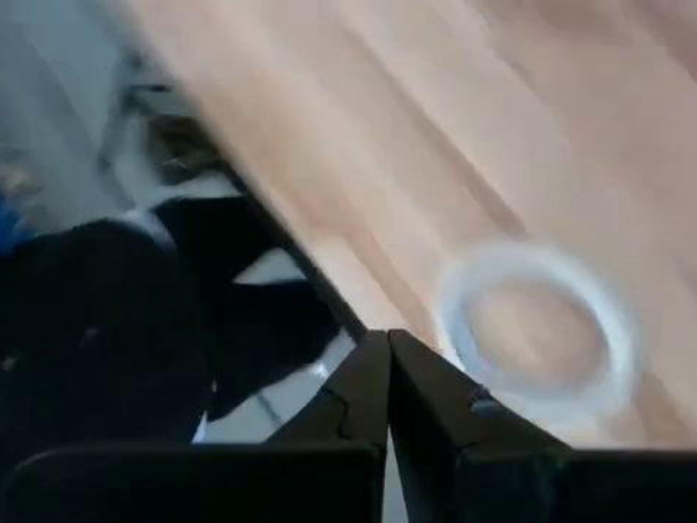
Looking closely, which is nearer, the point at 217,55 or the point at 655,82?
the point at 655,82

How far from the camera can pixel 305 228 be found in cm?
34.1

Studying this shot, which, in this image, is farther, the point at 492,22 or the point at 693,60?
the point at 492,22

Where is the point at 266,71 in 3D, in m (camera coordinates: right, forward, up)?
(-0.055, 0.311, 0.126)

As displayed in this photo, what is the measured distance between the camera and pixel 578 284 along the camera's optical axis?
9.05 inches

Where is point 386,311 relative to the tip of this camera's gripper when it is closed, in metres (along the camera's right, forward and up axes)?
(0.017, 0.209, -0.015)

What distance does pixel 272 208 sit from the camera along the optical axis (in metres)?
0.357

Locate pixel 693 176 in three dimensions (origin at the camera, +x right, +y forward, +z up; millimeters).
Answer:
(137, 186, 34)

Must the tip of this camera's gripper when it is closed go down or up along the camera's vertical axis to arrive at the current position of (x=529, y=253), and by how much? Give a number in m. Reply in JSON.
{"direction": "up", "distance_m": 0.023}

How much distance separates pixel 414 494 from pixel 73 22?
2.744m

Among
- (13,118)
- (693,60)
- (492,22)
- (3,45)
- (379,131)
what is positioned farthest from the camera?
(13,118)

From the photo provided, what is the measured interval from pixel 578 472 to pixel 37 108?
3.500 meters

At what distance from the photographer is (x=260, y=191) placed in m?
0.359

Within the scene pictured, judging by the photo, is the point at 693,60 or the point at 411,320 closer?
the point at 693,60

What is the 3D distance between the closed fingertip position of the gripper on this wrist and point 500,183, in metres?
0.156

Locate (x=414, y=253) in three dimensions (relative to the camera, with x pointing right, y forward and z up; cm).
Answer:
(4.0, 28.7, 0.5)

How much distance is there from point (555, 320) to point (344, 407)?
208 mm

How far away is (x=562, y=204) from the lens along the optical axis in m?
0.221

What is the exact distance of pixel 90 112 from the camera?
238.3 centimetres

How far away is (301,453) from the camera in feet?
0.112

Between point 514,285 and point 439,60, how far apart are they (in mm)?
123

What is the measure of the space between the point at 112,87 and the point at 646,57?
2429 millimetres

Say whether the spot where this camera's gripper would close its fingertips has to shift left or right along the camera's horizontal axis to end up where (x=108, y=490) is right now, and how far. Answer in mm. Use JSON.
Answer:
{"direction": "left", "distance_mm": 26}

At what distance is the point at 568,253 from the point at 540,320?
4.1 cm

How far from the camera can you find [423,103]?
24.8 centimetres

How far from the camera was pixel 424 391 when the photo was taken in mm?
72

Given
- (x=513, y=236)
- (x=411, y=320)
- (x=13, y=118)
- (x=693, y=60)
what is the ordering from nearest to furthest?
1. (x=693, y=60)
2. (x=513, y=236)
3. (x=411, y=320)
4. (x=13, y=118)
